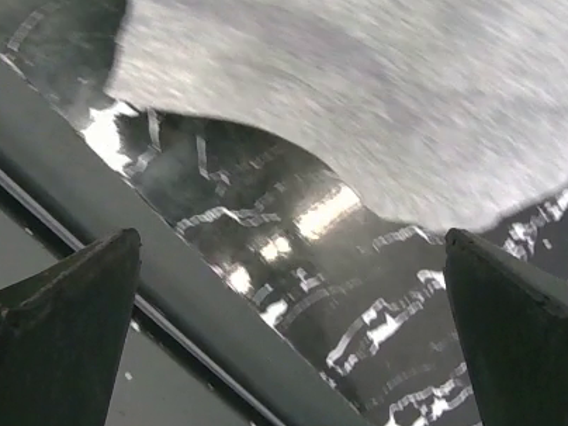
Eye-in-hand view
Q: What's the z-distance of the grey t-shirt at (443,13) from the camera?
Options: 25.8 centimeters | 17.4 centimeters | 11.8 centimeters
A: 17.4 centimeters
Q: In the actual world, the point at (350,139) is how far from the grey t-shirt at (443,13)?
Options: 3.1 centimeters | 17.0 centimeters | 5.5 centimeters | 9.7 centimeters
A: 5.5 centimeters
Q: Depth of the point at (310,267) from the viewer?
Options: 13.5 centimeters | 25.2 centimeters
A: 25.2 centimeters
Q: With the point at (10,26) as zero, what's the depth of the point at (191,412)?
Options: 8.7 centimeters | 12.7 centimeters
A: 8.7 centimeters
